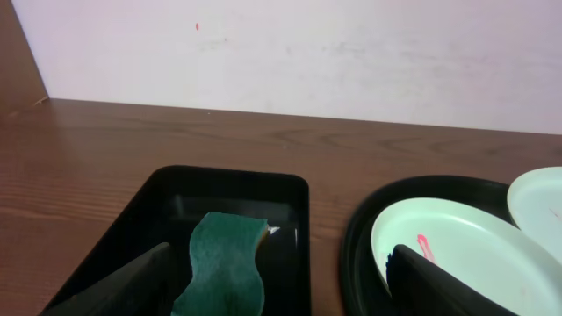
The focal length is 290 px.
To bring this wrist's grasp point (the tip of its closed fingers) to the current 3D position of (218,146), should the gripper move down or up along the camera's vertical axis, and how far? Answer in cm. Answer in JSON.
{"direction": "up", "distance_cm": 5.5}

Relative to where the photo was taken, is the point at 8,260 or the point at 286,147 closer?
the point at 8,260

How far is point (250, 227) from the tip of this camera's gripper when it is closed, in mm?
199

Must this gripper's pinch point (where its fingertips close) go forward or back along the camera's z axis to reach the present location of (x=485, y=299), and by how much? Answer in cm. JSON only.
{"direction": "back", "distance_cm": 3.5}

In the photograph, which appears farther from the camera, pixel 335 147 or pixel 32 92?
pixel 32 92

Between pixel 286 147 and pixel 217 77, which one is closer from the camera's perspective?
pixel 286 147

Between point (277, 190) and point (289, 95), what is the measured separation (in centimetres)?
28.7

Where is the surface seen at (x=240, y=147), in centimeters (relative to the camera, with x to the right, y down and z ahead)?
(-7.3, -1.8, 48.5)

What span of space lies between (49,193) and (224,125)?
0.292 meters

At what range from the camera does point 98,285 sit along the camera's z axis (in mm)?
65

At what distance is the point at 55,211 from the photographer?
13.25 inches

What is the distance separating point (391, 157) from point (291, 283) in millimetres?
302

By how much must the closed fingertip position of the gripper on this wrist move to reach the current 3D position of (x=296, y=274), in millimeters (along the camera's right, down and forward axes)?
(14, 79, 183)

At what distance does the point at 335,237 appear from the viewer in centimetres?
32.5

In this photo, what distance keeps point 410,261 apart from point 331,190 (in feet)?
1.051

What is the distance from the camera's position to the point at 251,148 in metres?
0.484

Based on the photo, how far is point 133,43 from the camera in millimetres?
548

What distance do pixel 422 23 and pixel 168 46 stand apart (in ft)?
1.554

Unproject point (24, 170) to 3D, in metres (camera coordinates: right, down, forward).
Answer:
(-0.369, 0.017, 0.402)

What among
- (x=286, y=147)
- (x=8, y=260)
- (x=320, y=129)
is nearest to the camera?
(x=8, y=260)

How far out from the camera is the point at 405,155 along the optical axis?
48.8 cm

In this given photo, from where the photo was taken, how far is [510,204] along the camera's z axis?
0.336 meters

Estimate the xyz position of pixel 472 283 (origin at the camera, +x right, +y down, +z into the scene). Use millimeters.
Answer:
(184, 121, 273)

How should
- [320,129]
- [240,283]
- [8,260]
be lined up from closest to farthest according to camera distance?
1. [240,283]
2. [8,260]
3. [320,129]

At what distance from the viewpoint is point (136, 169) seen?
41.8 cm

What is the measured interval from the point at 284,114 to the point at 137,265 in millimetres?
551

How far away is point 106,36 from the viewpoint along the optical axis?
544 mm
